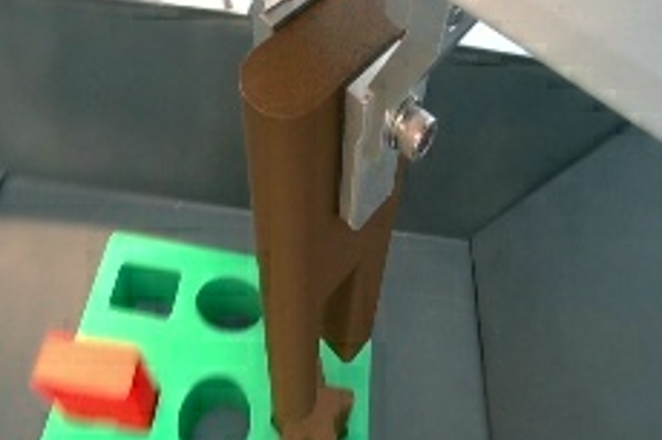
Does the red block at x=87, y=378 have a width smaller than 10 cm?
Yes
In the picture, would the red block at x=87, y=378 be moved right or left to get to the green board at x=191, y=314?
Right
